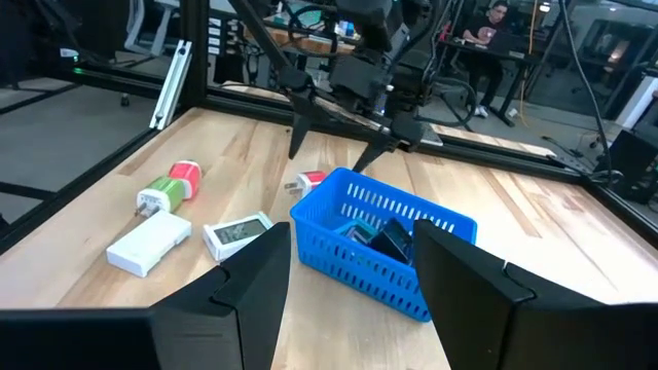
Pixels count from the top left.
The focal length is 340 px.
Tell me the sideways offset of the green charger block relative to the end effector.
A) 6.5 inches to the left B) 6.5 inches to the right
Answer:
A
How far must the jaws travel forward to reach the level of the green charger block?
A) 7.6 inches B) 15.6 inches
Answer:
A
